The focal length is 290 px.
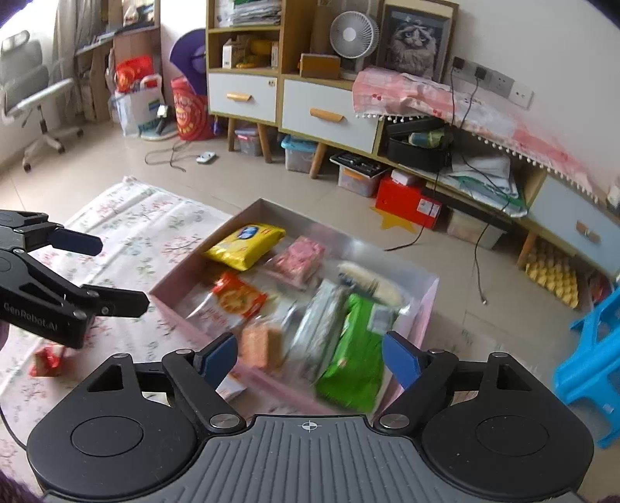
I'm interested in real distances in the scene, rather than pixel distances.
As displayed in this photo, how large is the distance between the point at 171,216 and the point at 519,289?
1023 millimetres

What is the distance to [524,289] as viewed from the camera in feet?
2.65

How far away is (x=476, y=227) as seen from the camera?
879 millimetres

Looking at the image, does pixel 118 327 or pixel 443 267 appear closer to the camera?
pixel 118 327

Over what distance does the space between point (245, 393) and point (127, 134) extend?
1.90m

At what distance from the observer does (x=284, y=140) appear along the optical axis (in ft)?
3.59

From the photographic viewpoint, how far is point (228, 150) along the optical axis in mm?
1253

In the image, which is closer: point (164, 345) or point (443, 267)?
point (164, 345)

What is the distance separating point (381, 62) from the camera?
2.856 ft

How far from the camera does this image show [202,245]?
30.7cm

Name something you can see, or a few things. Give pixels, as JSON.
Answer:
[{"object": "small red wrapper", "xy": [48, 360]}]

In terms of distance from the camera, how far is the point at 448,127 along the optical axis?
734 millimetres

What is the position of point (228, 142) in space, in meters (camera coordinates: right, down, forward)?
(-0.413, -0.622, 1.309)

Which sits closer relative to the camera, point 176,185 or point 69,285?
point 69,285

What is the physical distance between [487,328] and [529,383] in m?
0.79

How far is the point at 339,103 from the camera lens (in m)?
0.83

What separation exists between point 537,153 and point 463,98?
0.927 feet

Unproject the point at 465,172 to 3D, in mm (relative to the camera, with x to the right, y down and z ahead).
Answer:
(481, -294, 775)
